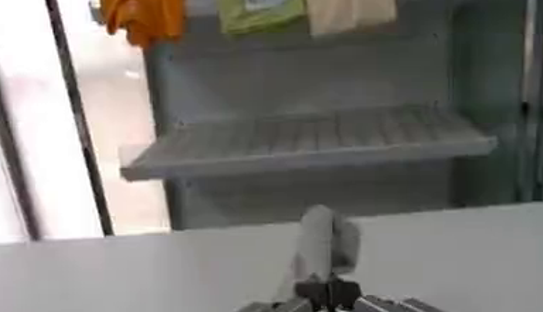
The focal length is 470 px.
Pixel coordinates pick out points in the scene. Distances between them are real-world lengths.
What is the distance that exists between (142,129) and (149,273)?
1.32 meters

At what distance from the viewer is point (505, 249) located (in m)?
0.46

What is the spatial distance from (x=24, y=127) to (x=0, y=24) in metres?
0.37

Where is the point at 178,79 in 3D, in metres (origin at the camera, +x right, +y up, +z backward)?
(-0.281, 0.232, -1.494)

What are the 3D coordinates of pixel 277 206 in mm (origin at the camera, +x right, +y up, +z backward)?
(23, -167, -1533)

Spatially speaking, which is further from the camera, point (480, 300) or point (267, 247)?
point (267, 247)

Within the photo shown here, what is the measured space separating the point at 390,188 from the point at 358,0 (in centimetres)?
65.7

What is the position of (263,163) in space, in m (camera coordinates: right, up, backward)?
(-0.016, -0.018, -1.119)

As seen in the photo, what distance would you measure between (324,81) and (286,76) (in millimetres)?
117

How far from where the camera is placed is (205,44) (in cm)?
145.3

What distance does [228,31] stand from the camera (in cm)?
105.4

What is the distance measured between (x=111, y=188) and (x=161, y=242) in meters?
1.37

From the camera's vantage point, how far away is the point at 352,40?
1402 mm

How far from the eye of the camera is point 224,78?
1.48 meters

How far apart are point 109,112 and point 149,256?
1338 millimetres

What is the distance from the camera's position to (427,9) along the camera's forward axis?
1.35 meters

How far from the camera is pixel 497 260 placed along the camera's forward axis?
442mm

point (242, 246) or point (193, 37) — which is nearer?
point (242, 246)

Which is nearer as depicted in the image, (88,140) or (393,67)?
(88,140)

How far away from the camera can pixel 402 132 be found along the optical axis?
3.879 feet

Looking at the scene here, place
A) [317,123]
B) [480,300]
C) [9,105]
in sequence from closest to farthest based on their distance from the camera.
1. [480,300]
2. [317,123]
3. [9,105]

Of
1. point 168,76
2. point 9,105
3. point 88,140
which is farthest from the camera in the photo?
point 9,105

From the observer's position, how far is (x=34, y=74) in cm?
179.7
